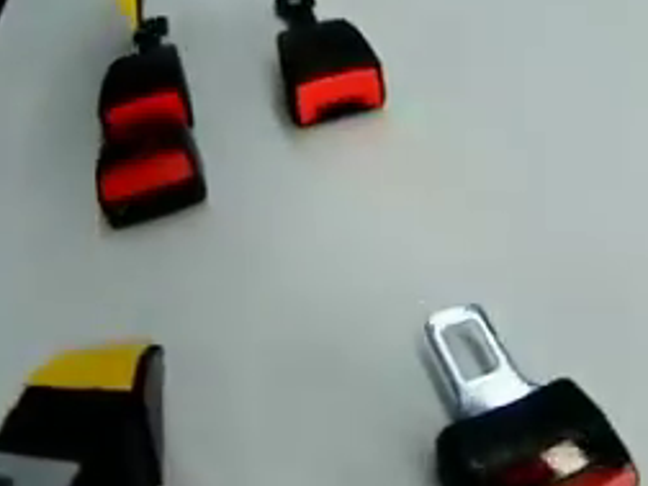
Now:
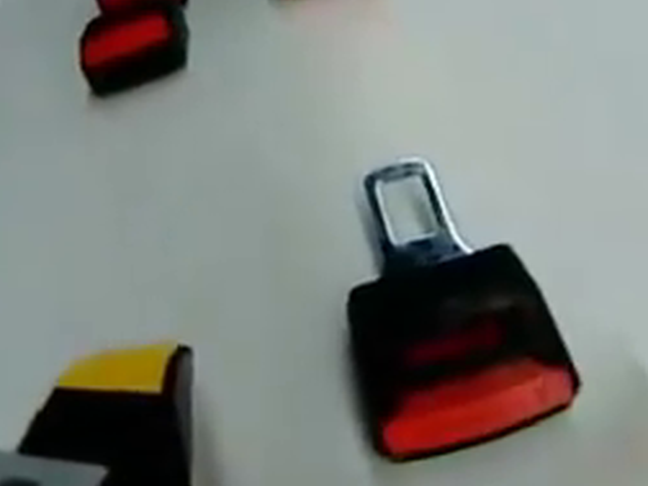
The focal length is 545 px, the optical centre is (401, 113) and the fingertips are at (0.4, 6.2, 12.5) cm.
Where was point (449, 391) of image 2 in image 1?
out of view
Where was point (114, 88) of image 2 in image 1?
[132, 221]
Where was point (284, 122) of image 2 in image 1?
[320, 262]
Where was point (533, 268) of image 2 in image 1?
[590, 394]
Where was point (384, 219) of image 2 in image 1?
[447, 361]
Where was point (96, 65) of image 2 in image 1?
[115, 201]
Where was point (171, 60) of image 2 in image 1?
[192, 195]
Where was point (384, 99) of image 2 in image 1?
[414, 237]
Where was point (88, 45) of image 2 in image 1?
[105, 178]
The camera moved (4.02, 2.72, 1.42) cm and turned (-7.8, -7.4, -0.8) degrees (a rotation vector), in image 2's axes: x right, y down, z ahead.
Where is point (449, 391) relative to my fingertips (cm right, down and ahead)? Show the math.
In image 1: out of view, so can't triangulate
Estimated depth ≈ 10.5 cm
Right of the camera ≈ 1.0 cm
Down from the camera ≈ 5.9 cm
Offset = (right, down, depth) - fingertips = (1.0, 5.9, 10.5) - (0.4, 6.2, 12.5) = (0.6, -0.3, -2.0) cm
Between the fingers? yes
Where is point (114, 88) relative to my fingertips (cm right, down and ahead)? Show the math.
In image 1: (132, 221)
Lens distortion: large, but it has little effect on this depth
Corrected for the turn = (132, 221) rotated by (7.8, 7.4, 0.8) degrees = (217, 139)
Shift in x = 217 - 114 = 103 px
Pixels from centre = 217 - 401 = -184 px
Depth = (focal length * move right - pixels from centre * move ahead) / shift = (545 * 4.02 - (-184) * 1.42) / 103 = (2190.9 - (-261.28)) / 103 = 2452.18 / 103 = 23.8 cm
Right of the camera ≈ -13.9 cm
Down from the camera ≈ -1.2 cm
Offset = (right, down, depth) - fingertips = (-13.9, -1.2, 23.8) - (0.4, 6.2, 12.5) = (-14.3, -7.4, 11.3) cm
Between the fingers? no
